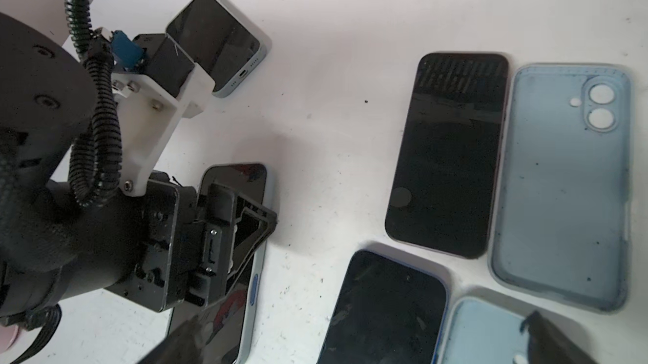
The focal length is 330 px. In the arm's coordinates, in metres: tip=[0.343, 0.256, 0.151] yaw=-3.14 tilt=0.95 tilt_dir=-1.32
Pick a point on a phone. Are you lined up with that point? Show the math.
Phone: at (225, 330)
Where the gripper would land if it went straight down: (434, 327)
Offset right in the picture ~ -0.154 m
Offset up in the picture ~ -0.005 m
Picture right, in the arm's axes = (cos(yaw), sin(yaw)) = (cos(-3.14), sin(-3.14)) = (-1.000, -0.002)
Picture up, in the arm's axes = (-sin(yaw), cos(yaw)) = (0.002, -1.000)
Move = offset right * picture right + offset up * picture up = -0.154 * (-1.000, -0.002) + (-0.005) * (0.002, -1.000) = (0.154, 0.005) m
Goal = tip + move = (0.343, 0.256) + (0.154, 0.005) = (0.497, 0.261) m
Distance to move = sqrt(0.154**2 + 0.005**2) = 0.154 m
Lined up (within 0.02 m)? 0.154 >= 0.02, so no
